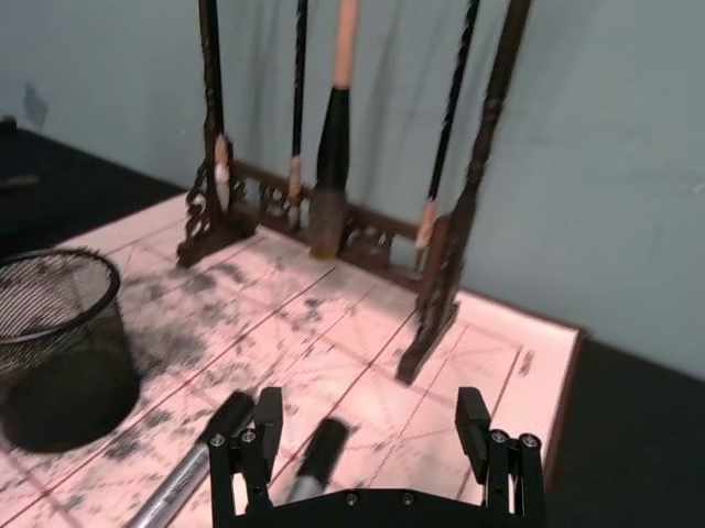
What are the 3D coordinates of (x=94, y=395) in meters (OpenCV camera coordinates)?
(-0.164, 0.083, 0.271)

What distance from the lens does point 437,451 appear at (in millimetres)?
299

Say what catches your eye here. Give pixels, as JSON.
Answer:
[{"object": "black mesh pen holder", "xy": [55, 352]}]

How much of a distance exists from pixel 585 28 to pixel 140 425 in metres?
0.436

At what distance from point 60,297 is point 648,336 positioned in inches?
18.55

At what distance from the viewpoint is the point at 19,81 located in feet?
2.166

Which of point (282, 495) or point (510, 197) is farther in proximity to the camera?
point (510, 197)

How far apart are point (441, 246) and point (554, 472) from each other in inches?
6.95

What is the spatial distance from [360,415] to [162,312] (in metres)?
0.201

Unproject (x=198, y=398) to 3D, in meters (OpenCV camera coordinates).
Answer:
(-0.113, 0.098, 0.314)

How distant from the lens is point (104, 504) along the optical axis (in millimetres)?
246

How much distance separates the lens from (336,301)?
432mm

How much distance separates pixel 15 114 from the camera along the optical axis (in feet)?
2.285

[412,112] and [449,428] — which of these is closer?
[449,428]

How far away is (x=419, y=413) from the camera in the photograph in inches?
12.84

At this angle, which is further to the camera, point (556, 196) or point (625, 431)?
point (556, 196)

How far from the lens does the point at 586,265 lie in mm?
389

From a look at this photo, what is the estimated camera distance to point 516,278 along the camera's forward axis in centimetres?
42.4
